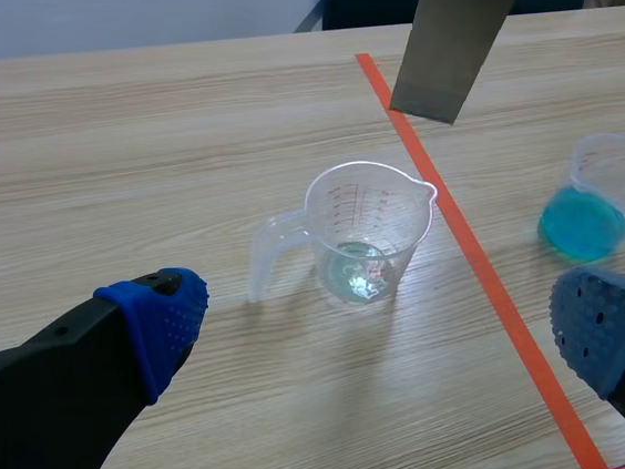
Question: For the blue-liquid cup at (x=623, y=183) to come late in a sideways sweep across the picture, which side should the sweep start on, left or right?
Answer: left

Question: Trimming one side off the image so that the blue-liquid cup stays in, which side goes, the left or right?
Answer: left

